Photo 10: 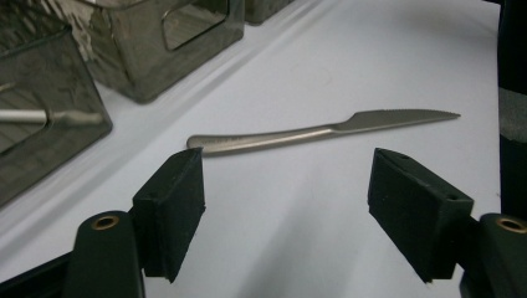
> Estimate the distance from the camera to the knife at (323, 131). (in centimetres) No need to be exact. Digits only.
21
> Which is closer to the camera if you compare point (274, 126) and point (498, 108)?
point (274, 126)
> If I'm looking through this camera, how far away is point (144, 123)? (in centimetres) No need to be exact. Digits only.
21
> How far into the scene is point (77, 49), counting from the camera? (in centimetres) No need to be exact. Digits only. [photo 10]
15
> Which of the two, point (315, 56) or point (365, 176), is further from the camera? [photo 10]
point (315, 56)
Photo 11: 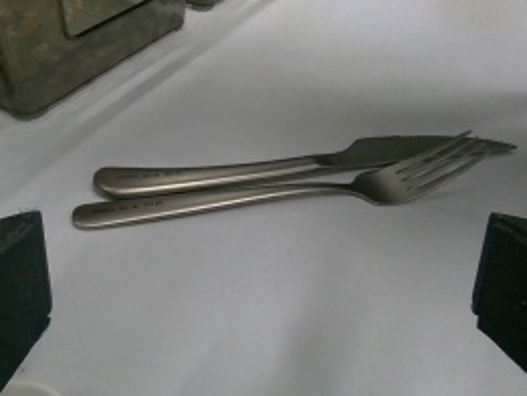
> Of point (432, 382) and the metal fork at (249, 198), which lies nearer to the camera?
point (432, 382)
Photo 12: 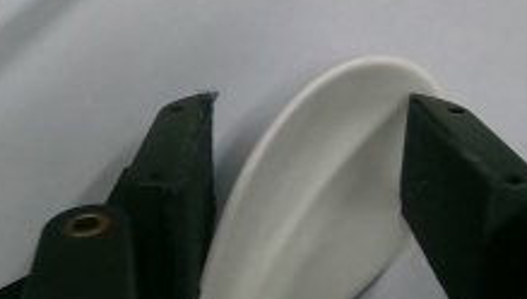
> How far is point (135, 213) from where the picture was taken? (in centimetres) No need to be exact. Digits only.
7
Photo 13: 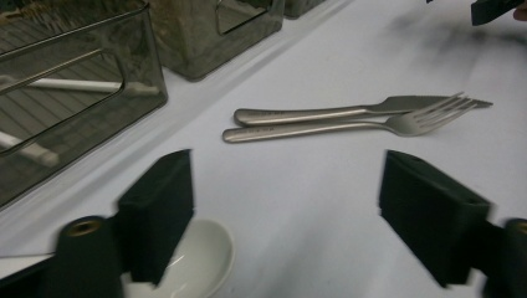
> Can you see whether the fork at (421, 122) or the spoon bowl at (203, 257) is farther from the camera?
fork
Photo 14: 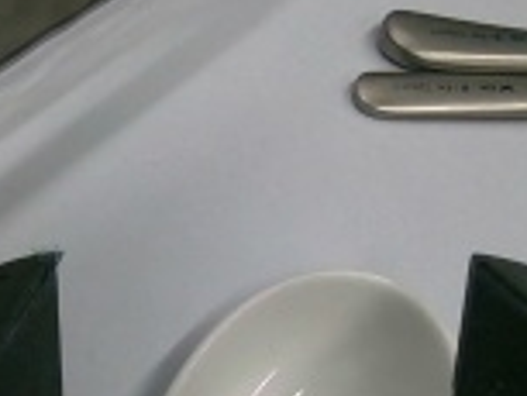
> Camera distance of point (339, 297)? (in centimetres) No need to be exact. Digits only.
15
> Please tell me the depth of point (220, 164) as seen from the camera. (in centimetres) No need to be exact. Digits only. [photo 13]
19
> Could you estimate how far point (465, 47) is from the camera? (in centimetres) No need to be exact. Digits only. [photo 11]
36
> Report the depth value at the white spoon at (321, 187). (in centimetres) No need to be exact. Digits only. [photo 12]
10
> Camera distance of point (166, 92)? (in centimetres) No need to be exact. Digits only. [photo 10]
23
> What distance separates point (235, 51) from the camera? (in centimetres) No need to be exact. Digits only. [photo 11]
30
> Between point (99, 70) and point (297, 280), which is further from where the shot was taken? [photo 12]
point (99, 70)
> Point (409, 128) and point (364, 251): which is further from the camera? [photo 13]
point (409, 128)
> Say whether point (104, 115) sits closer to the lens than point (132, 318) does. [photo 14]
no
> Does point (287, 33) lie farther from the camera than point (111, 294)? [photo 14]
yes
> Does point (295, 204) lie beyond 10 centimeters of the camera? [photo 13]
yes
